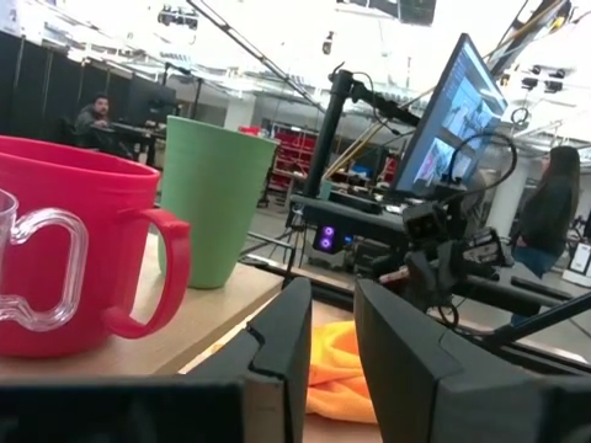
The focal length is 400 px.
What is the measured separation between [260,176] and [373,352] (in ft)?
0.79

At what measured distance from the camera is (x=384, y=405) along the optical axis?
79 millimetres

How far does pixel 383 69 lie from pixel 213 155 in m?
5.00

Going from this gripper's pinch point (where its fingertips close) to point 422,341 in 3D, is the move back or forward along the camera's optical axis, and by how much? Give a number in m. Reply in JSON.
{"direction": "back", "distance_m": 0.041}

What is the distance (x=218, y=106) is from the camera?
16.690ft

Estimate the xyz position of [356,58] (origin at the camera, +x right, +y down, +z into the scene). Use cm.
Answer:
(74.3, -198.3, 485.5)

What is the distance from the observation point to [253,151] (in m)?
0.29

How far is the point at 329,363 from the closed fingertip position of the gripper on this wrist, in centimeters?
44.6

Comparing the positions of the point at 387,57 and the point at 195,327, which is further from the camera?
the point at 387,57

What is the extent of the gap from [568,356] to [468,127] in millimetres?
762

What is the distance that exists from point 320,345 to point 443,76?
0.79 meters

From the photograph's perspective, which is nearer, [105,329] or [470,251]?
[105,329]

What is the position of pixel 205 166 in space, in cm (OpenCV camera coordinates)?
(-6.3, -3.8, 27.8)

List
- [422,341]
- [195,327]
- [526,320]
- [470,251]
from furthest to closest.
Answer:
[526,320] → [470,251] → [195,327] → [422,341]

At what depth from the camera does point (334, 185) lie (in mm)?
1430

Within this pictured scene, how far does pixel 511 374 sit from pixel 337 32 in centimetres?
534.9

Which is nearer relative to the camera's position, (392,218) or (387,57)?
(392,218)

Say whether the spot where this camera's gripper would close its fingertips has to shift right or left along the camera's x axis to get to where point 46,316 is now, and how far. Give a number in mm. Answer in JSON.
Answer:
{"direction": "left", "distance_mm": 116}

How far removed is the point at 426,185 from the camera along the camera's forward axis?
4.038 ft

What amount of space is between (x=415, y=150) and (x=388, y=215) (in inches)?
11.14

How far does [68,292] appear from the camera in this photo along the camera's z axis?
0.16 m

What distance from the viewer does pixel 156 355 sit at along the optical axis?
22.6 cm

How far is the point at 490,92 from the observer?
132.3cm

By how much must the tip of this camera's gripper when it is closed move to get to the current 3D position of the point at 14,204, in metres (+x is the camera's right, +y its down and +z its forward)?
(-0.111, -0.026, 0.032)

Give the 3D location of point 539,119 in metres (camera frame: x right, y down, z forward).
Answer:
(2.972, -1.235, 4.803)

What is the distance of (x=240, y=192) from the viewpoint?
29.8 centimetres

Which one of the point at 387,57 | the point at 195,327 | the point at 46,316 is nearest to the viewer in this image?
the point at 46,316
